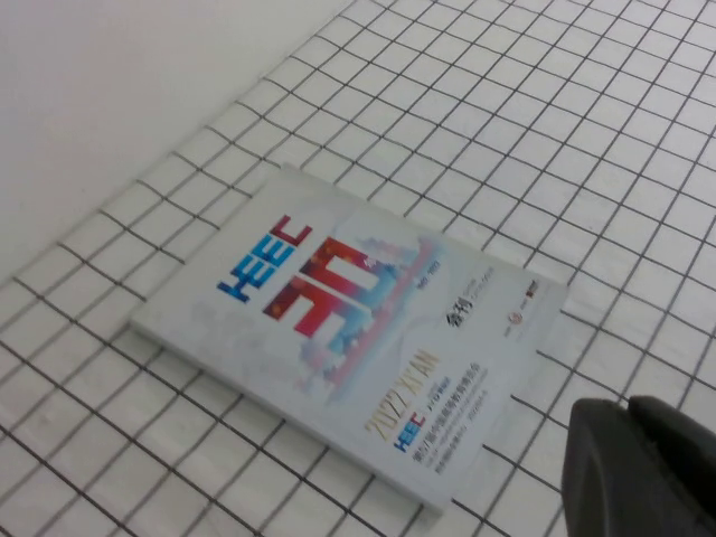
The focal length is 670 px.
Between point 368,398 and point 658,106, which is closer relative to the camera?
point 368,398

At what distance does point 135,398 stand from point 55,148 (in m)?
0.210

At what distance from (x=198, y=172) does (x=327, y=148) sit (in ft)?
0.426

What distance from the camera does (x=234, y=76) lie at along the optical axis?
0.702 meters

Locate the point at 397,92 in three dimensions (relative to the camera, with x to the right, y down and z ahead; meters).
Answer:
(0.048, -0.203, 0.739)

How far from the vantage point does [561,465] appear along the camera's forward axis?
1.573ft

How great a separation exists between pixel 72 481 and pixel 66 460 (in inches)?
0.69

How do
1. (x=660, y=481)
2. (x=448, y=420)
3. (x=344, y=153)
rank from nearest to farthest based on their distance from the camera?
(x=660, y=481)
(x=448, y=420)
(x=344, y=153)

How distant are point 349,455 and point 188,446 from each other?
11.8 centimetres

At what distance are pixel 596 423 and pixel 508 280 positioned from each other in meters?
0.487

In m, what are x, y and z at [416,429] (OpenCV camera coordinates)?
(0.045, 0.109, 0.488)

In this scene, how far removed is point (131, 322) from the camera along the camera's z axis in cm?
54.7

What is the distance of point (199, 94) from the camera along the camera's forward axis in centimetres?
66.7

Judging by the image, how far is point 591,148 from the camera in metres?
0.690

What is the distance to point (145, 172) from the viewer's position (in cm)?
65.6

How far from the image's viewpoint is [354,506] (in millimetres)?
468

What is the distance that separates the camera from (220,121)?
70.3cm

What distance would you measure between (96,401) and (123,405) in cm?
2.1

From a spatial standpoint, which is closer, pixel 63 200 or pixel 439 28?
pixel 63 200

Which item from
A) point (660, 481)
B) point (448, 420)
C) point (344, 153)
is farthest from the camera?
point (344, 153)

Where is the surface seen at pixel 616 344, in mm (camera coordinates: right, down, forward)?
(211, 53, 545)

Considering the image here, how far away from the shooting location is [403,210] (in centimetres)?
63.2
